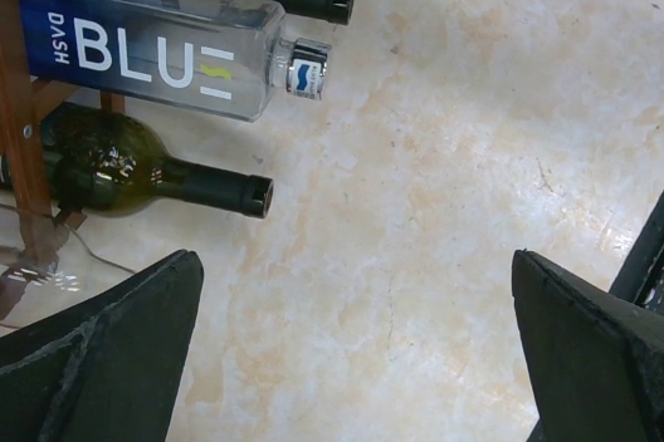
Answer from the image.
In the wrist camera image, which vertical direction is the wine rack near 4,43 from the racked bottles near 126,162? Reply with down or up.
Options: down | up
up

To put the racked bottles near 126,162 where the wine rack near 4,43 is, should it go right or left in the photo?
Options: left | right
left

